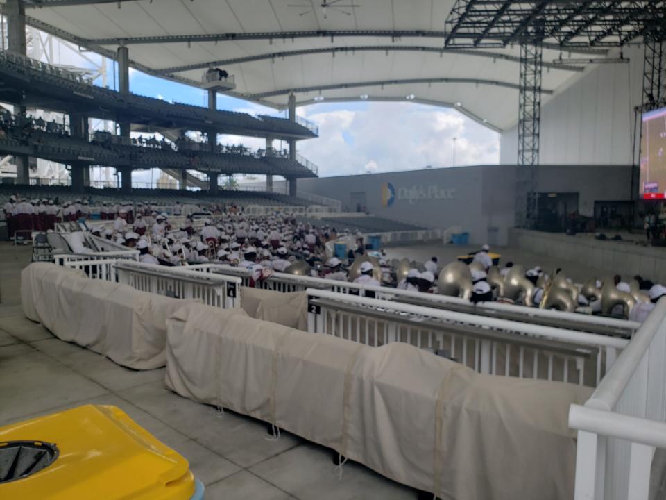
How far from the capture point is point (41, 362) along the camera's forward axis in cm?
588

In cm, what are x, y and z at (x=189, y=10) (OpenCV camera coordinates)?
(-886, -1471, 3102)

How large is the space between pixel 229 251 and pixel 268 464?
1119 centimetres

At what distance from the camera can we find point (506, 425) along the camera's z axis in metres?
2.64

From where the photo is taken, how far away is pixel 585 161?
3859 centimetres

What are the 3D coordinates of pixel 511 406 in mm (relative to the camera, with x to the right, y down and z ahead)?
(939, 822, 2648)

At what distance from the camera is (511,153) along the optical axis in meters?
54.8

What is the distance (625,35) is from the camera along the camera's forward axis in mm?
28438

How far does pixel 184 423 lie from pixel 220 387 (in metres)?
0.40

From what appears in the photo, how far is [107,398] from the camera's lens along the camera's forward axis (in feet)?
15.5

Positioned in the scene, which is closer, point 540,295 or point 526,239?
point 540,295

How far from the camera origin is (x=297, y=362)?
3686mm

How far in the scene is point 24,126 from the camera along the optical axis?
3200 centimetres

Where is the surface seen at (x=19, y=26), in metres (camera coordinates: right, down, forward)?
(-18.81, -13.43, 30.25)

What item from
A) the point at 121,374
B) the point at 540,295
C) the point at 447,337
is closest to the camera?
the point at 447,337

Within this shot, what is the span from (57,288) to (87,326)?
980mm

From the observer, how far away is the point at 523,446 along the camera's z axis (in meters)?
2.58

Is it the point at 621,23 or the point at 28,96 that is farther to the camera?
the point at 28,96

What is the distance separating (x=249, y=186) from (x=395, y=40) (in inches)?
1196

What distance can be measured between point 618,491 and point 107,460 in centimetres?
199

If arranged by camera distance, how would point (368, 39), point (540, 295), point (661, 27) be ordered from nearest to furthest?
point (540, 295) < point (661, 27) < point (368, 39)

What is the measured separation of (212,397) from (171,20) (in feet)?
111

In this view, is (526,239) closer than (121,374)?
No
